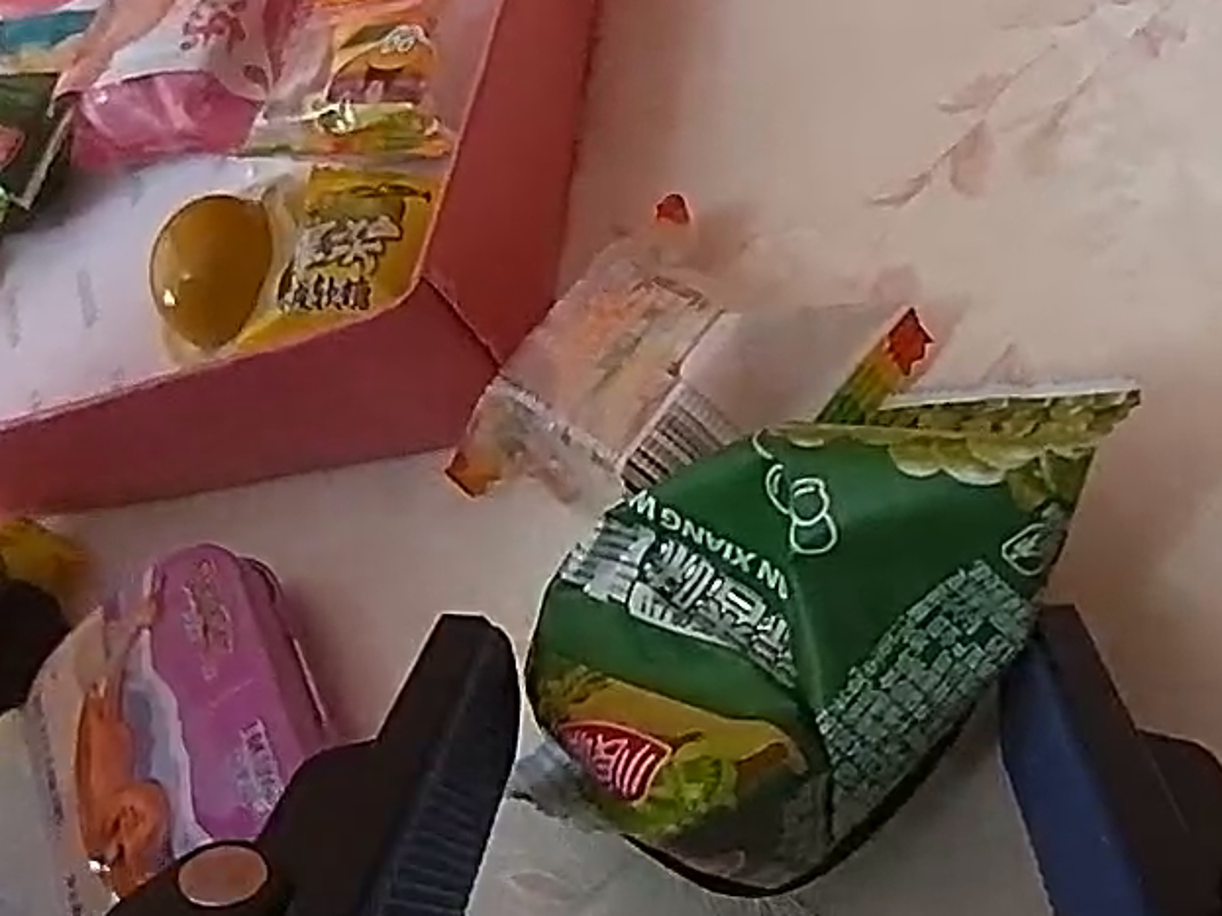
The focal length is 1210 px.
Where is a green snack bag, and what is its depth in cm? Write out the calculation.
Position in the image: (777, 628)
Edges: (620, 826), (958, 396)
Apparent size = √((958 − 620)² + (826 − 396)²) = 547 px
Actual size ≈ 5.0 cm
Distance = focal length × actual size / apparent size = 1210 × 5.0 / 547 = 11.1 cm
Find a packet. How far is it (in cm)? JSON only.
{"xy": [385, 53], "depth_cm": 20.3}
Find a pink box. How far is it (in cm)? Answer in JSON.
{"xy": [395, 381], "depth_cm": 15.8}
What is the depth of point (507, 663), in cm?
11.2
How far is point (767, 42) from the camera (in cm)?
20.7
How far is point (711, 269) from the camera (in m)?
0.18
